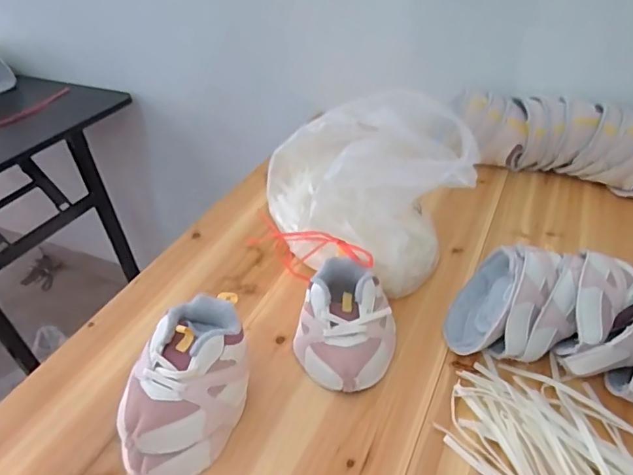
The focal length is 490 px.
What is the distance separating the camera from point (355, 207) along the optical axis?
0.557 metres

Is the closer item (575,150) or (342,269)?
(342,269)

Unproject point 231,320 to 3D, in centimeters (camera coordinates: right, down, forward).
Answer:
(-7.7, 7.6, 45.3)

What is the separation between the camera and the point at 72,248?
6.587 ft

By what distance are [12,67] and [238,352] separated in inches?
49.73

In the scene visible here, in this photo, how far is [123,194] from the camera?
1.389 meters

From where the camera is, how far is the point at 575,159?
2.264 ft

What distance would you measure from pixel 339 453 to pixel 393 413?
6.2 centimetres

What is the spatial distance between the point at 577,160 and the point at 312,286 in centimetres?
46.3

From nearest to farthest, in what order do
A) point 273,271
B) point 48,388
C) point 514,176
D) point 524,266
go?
point 524,266 → point 48,388 → point 273,271 → point 514,176

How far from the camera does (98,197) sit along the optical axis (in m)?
1.312

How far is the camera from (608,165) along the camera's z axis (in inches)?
25.94

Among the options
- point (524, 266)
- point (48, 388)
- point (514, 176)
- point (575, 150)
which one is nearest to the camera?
point (524, 266)

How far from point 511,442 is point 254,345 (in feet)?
0.883

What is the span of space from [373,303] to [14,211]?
120.3 centimetres

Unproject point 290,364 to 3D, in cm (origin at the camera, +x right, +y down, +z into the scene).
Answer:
(-2.7, 13.0, 50.4)

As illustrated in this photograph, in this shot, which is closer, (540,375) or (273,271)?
(540,375)

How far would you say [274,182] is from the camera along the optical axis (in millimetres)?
703

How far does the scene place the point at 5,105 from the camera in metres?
1.271

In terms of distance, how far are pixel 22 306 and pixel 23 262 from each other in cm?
15.9

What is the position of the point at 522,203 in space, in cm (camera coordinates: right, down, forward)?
(30.3, -5.0, 69.1)

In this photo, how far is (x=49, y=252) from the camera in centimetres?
191.7

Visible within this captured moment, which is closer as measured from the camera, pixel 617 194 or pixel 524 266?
pixel 524 266
